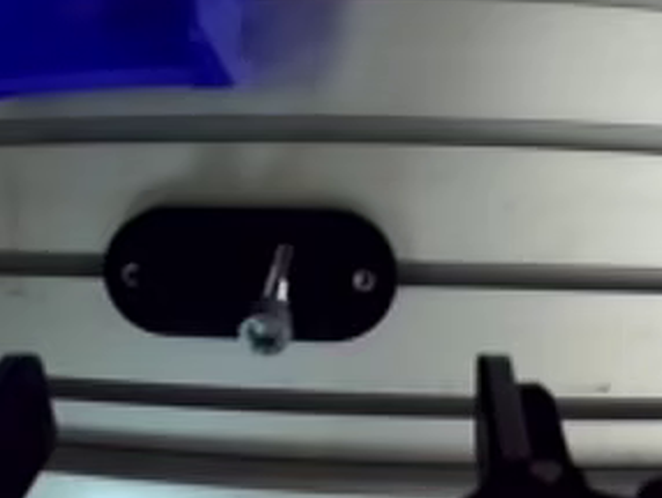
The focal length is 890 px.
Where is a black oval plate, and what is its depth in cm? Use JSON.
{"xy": [190, 253], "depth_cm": 29.8}
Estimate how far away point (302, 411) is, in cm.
32.7
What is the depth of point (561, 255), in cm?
30.8
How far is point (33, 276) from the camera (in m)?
0.314
